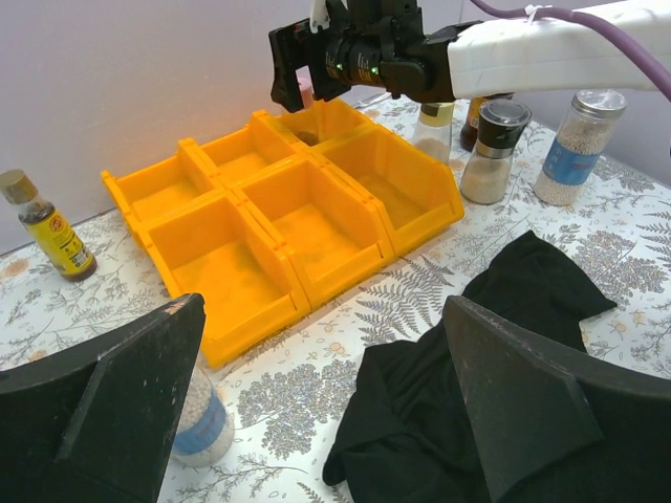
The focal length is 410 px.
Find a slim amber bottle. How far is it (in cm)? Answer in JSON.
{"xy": [70, 257], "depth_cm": 49.5}
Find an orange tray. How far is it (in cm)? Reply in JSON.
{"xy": [266, 222], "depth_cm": 46.6}
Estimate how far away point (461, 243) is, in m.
0.54
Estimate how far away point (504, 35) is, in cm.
33.8
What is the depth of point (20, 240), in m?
0.58
